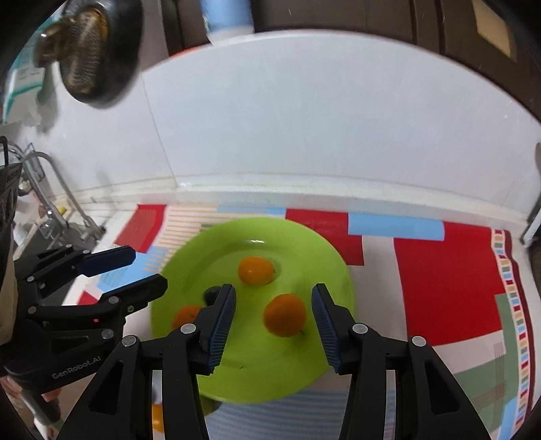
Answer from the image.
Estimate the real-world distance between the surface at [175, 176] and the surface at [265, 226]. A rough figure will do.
18 centimetres
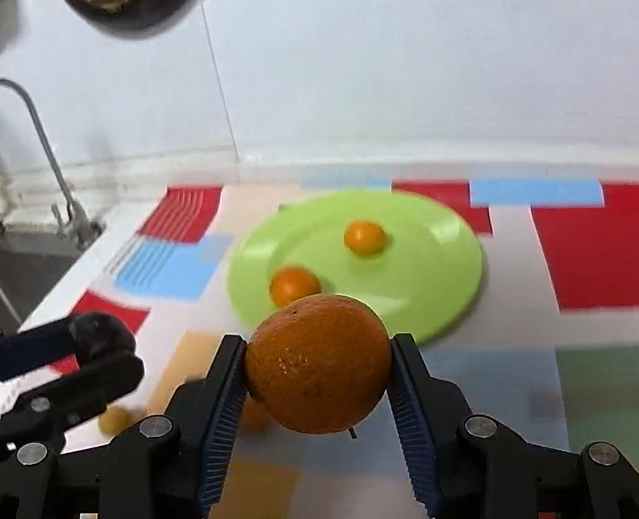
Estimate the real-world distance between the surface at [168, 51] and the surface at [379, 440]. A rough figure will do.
45 centimetres
